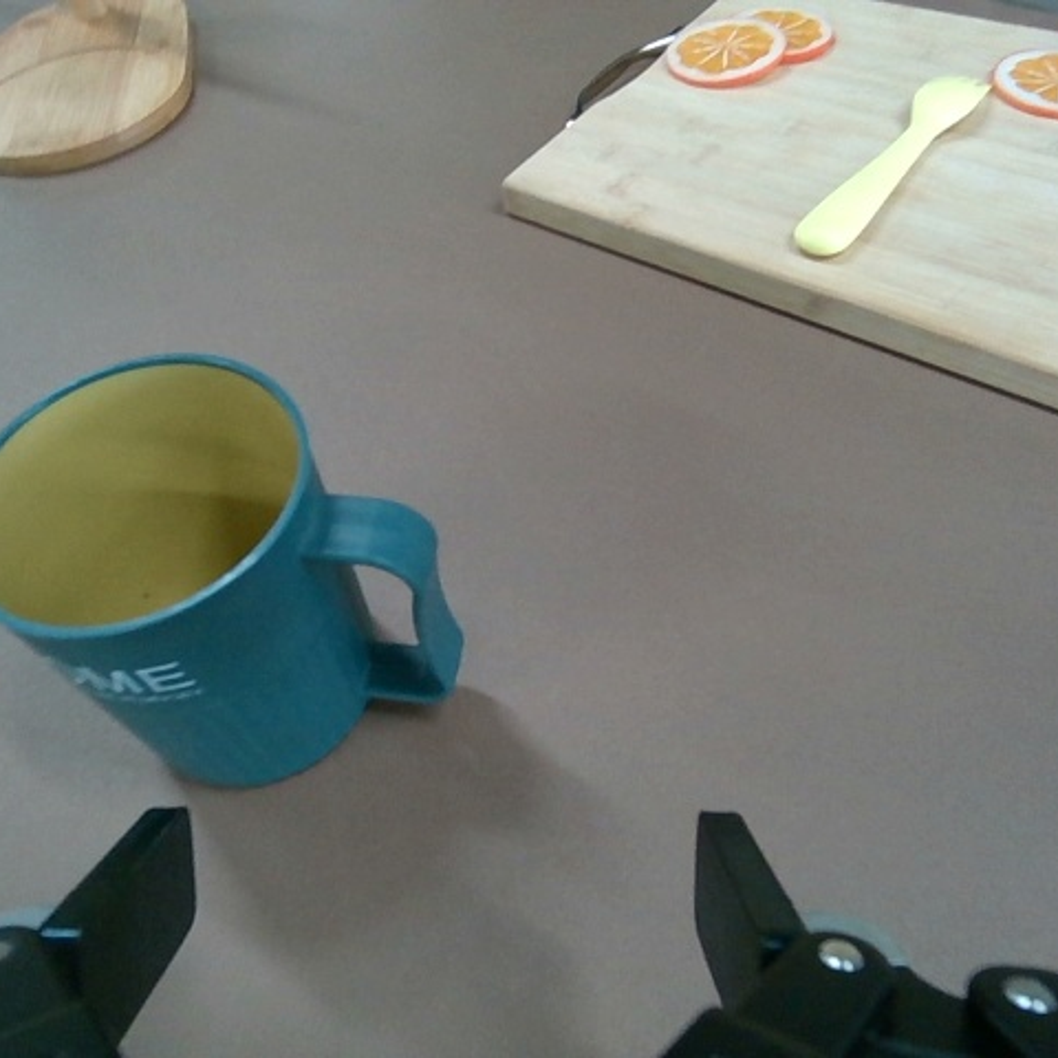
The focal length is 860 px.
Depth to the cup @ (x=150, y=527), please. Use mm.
Estimated at 249 mm.
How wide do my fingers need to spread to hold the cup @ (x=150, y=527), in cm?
I'd estimate 7.5 cm.
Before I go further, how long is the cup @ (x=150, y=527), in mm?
I'd put the cup @ (x=150, y=527) at 119 mm.
